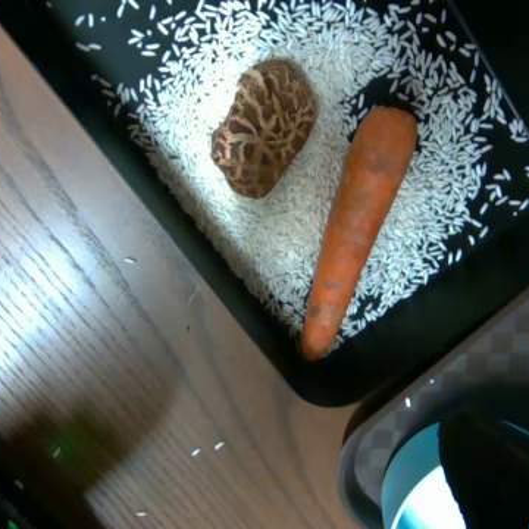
distance camera the black tray at (371,368)
Roughly is fine. 263 millimetres
Quick check: the carrot wider than 40 millimetres? no
Depth estimate for the carrot, please. Roughly is fine. 221 millimetres
What would a ruler say the carrot is, lengthwise? Roughly is fine. 135 millimetres
How far are the black tray at (371,368) and the carrot at (384,140) from each other? Roughly is fine. 122 millimetres
